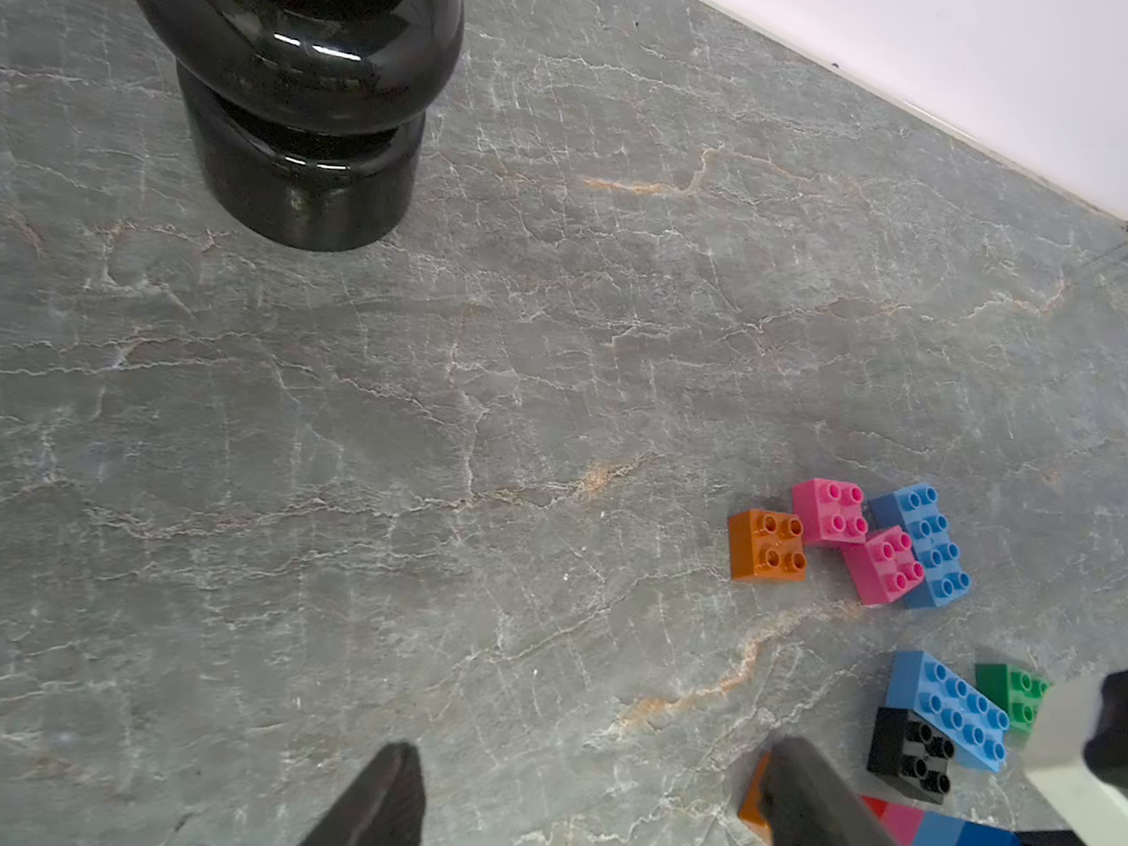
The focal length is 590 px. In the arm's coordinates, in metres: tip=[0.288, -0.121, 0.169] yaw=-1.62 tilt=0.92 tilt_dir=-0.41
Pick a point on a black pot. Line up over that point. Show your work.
Black pot: at (307, 22)
Where the gripper would land: (416, 724)
Gap right in the image ≈ -0.071 m
Gap up in the image ≈ 0.193 m
Image right, in the arm's axes = (cos(yaw), sin(yaw)) = (cos(-1.62), sin(-1.62)) = (-0.049, -0.999)
Image up, in the arm's axes = (-sin(yaw), cos(yaw)) = (0.999, -0.049)
Move = gap right · image right + gap up · image up = -0.071 · (-0.049, -0.999) + 0.193 · (0.999, -0.049) = (0.196, 0.061) m
Goal = tip + move = (0.288, -0.121) + (0.196, 0.061) = (0.484, -0.060) m
Length of the move = √(0.196² + 0.061²) = 0.205 m
Lined up already (within 0.02 m)? 0.205 ≥ 0.02, so no
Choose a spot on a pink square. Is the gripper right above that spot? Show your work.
Pink square: at (824, 501)
Where the gripper would land: (416, 724)
Gap right in the image ≈ 0.202 m
Gap up in the image ≈ 0.099 m
Image right, in the arm's axes = (cos(yaw), sin(yaw)) = (cos(-1.62), sin(-1.62)) = (-0.049, -0.999)
Image up, in the arm's axes = (-sin(yaw), cos(yaw)) = (0.999, -0.049)
Move = gap right · image right + gap up · image up = 0.202 · (-0.049, -0.999) + 0.099 · (0.999, -0.049) = (0.089, -0.207) m
Goal = tip + move = (0.288, -0.121) + (0.089, -0.207) = (0.377, -0.328) m
Length of the move = √(0.089² + (-0.207)²) = 0.225 m
Lined up (within 0.02 m)? 0.225 ≥ 0.02, so no
